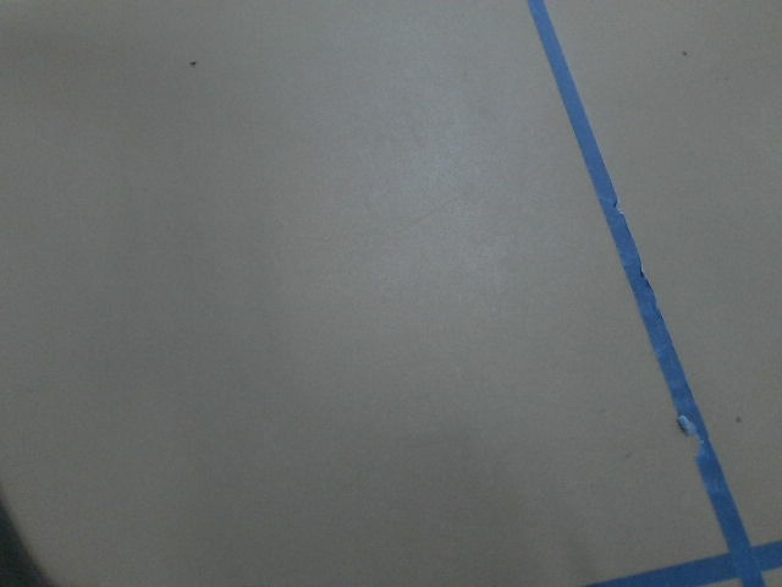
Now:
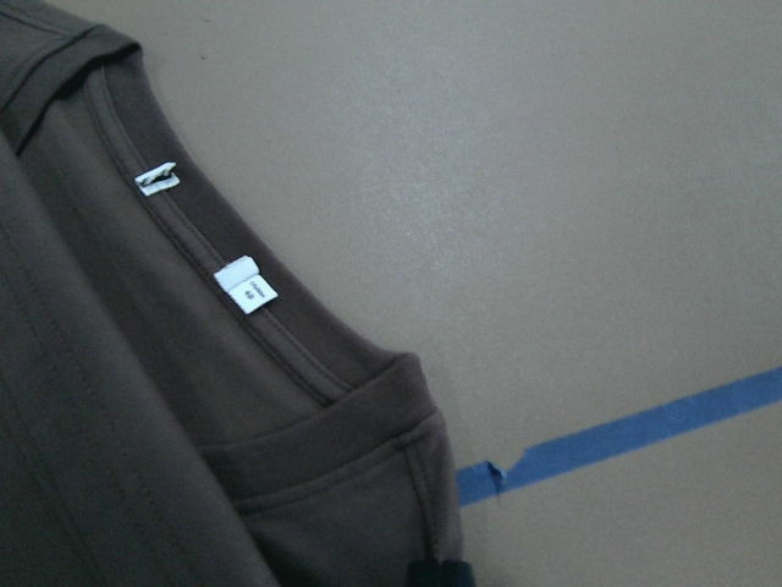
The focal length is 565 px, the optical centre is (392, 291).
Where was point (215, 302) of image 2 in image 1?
out of view
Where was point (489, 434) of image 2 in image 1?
out of view
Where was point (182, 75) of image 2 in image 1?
out of view
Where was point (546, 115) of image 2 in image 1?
[248, 378]
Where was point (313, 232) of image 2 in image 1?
[38, 478]
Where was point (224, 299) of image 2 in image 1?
out of view
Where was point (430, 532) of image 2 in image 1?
out of view
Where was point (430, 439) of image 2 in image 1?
out of view
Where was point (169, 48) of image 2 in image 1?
out of view
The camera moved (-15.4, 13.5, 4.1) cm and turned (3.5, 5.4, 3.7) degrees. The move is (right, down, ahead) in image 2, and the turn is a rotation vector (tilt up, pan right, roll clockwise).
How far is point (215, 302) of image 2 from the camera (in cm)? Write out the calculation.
Match in image 1: out of view, so can't triangulate
Estimated depth ≈ 18.6 cm
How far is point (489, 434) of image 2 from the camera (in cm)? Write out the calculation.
Match in image 1: out of view, so can't triangulate
Estimated depth ≈ 17.2 cm
